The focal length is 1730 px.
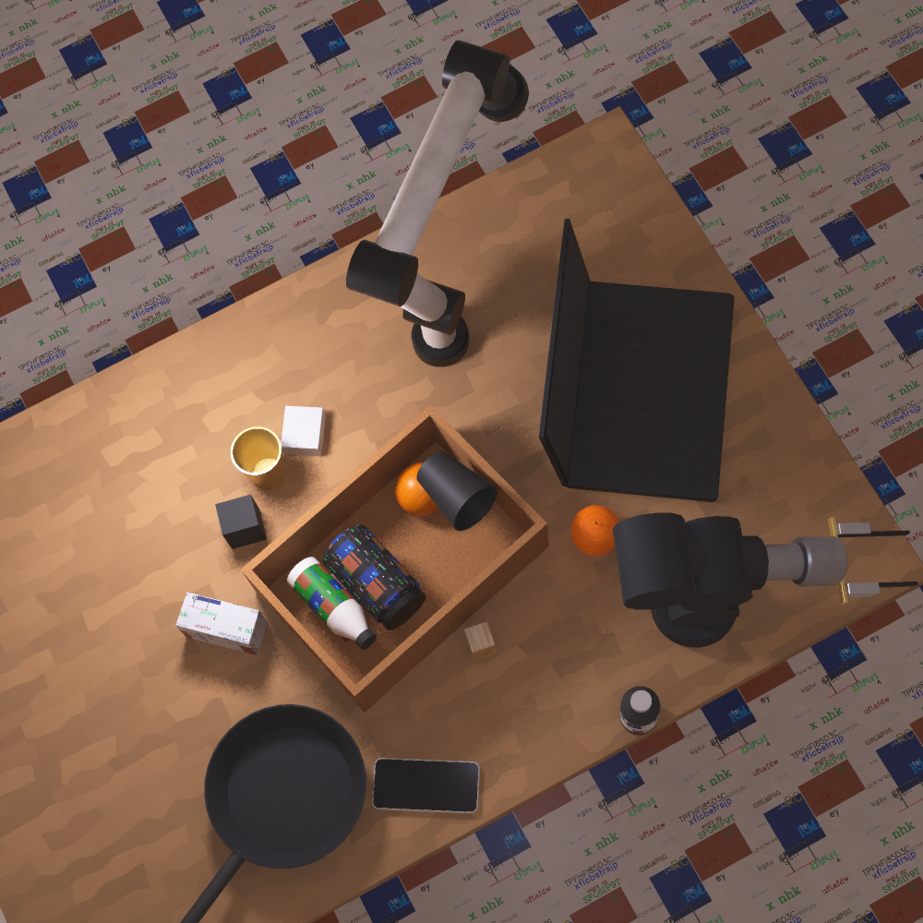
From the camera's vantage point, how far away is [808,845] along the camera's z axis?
3080 mm

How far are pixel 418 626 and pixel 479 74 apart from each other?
2.719 feet

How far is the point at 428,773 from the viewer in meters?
2.554

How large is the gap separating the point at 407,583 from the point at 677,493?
0.453 meters

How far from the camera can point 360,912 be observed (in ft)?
10.152

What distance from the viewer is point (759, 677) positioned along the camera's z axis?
3185 mm

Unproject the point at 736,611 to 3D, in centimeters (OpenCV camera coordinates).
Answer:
(39.1, 21.3, 245.4)

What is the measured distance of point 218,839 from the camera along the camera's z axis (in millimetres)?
2551

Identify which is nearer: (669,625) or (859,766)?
(669,625)

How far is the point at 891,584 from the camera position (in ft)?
8.096

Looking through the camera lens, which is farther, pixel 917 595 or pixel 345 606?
pixel 917 595

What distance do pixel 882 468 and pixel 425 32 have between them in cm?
134.1

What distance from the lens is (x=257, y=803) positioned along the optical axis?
2.561 meters

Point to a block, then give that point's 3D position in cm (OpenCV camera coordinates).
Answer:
(241, 521), at (-33.6, 9.2, 263.1)

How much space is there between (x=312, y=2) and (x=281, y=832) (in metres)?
1.948

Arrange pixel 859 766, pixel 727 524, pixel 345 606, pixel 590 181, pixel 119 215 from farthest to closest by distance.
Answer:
pixel 119 215 > pixel 859 766 > pixel 590 181 > pixel 345 606 > pixel 727 524

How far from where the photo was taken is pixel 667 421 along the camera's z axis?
270.7 centimetres

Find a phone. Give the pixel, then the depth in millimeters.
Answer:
(425, 785), 2548 millimeters

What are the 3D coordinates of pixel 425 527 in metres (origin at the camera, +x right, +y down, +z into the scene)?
(-0.055, 0.103, 2.686)
